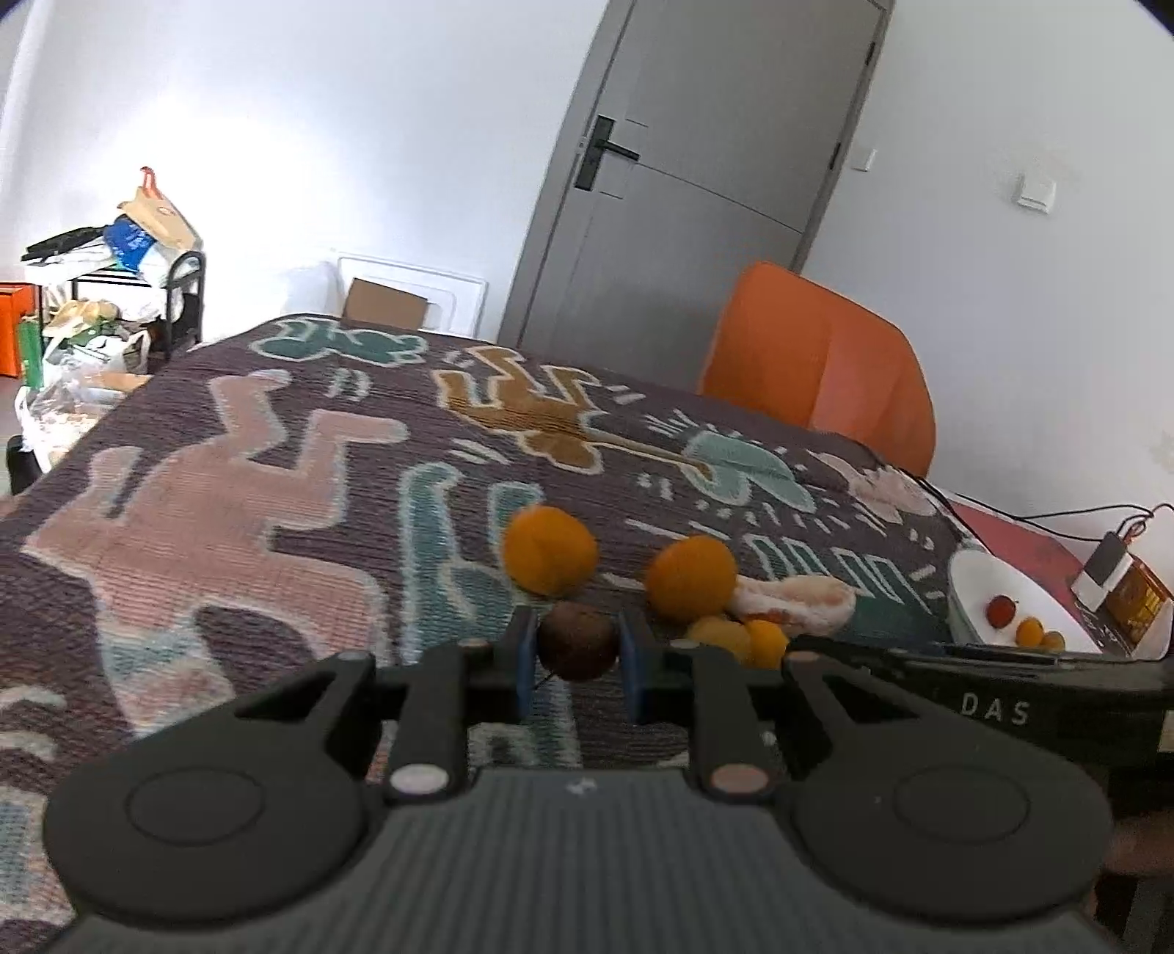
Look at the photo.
<question>So how far is the orange seen at column 551, row 549 from the brown fruit seen at column 578, row 641?</question>
<answer>approx. 78 millimetres</answer>
<question>I want to know how far the patterned cloth is from the camera.</question>
<answer>approx. 236 millimetres</answer>
<question>What's the actual width across the orange?</question>
<answer>approx. 39 millimetres</answer>
<question>Do you think the brown fruit or the orange is closer to the camera?</question>
<answer>the brown fruit</answer>
